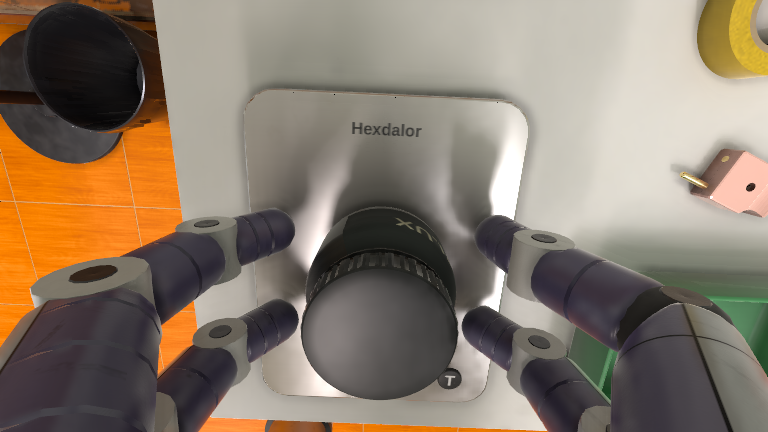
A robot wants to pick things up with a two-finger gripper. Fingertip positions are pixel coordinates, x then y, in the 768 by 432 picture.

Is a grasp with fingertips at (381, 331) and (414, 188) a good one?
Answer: No

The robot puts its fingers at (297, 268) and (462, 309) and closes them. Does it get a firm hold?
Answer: Yes

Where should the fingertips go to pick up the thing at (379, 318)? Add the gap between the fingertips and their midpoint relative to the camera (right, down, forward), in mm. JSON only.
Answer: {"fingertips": [[294, 290], [467, 295]], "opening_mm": 90, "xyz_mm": [-2, 40, 172]}

